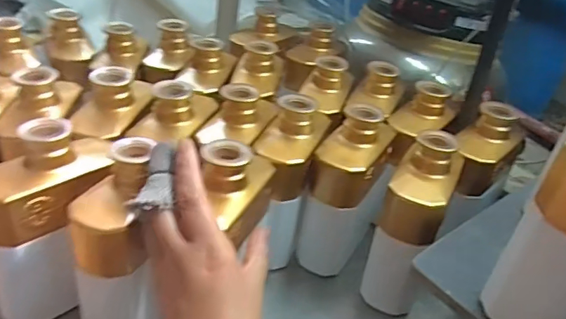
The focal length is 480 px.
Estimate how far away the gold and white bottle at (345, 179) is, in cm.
49.7
